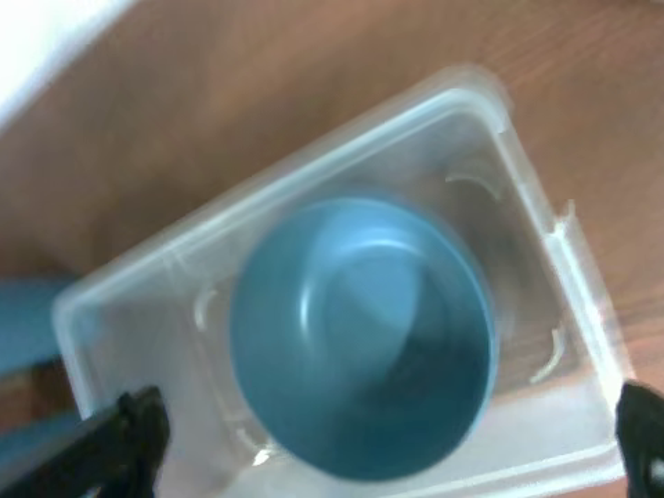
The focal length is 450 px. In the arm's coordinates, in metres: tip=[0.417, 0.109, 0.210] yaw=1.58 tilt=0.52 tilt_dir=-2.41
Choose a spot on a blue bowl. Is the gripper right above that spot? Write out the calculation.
Blue bowl: at (364, 345)
Where the gripper would land: (484, 301)
Gap right in the picture ≈ -0.090 m
Gap up in the picture ≈ -0.045 m
Picture right, in the arm's axes = (cos(yaw), sin(yaw)) = (cos(1.58), sin(1.58)) = (-0.009, 1.000)
Picture up, in the arm's axes = (-sin(yaw), cos(yaw)) = (-1.000, -0.009)
Move = gap right * picture right + gap up * picture up = -0.090 * (-0.009, 1.000) + (-0.045) * (-1.000, -0.009) = (0.046, -0.090) m
Target = tip + move = (0.417, 0.109) + (0.046, -0.090) = (0.463, 0.019) m
Distance to move = sqrt(0.046^2 + (-0.090)^2) = 0.101 m
Lined up (within 0.02 m)? 0.101 >= 0.02, so no
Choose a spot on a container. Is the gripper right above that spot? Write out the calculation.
Container: at (118, 340)
Where the gripper would land: (484, 301)
Gap right in the picture ≈ -0.265 m
Gap up in the picture ≈ -0.047 m
Picture right, in the arm's axes = (cos(yaw), sin(yaw)) = (cos(1.58), sin(1.58)) = (-0.009, 1.000)
Picture up, in the arm's axes = (-sin(yaw), cos(yaw)) = (-1.000, -0.009)
Move = gap right * picture right + gap up * picture up = -0.265 * (-0.009, 1.000) + (-0.047) * (-1.000, -0.009) = (0.049, -0.265) m
Target = tip + move = (0.417, 0.109) + (0.049, -0.265) = (0.466, -0.156) m
Distance to move = sqrt(0.049^2 + (-0.265)^2) = 0.269 m
Lined up (within 0.02 m)? 0.269 >= 0.02, so no
